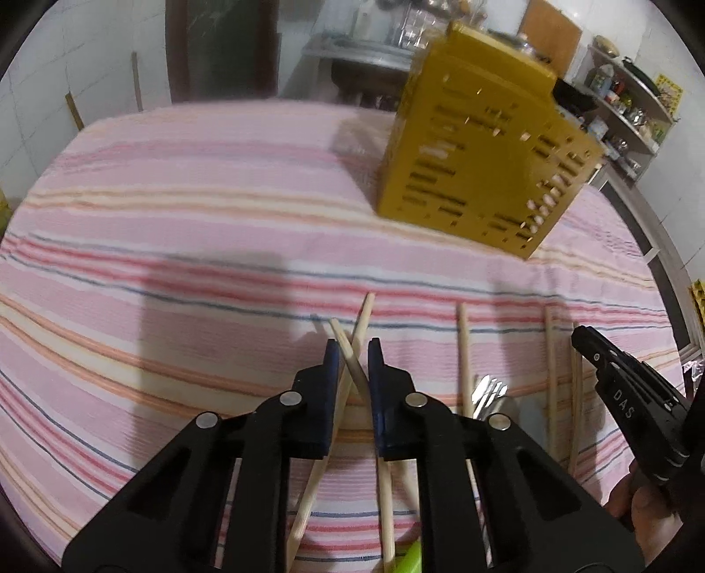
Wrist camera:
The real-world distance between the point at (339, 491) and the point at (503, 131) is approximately 22.4 centimeters.
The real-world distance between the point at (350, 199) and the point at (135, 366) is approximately 19.1 centimeters.
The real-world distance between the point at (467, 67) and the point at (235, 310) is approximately 19.2 centimeters.
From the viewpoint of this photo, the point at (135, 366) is 11.2 centimeters away.
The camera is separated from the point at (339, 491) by 10.3 centimeters.
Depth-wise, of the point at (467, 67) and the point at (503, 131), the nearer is the point at (467, 67).
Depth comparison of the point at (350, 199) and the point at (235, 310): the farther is the point at (350, 199).
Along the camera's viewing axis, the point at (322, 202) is 20.1 centimeters out.
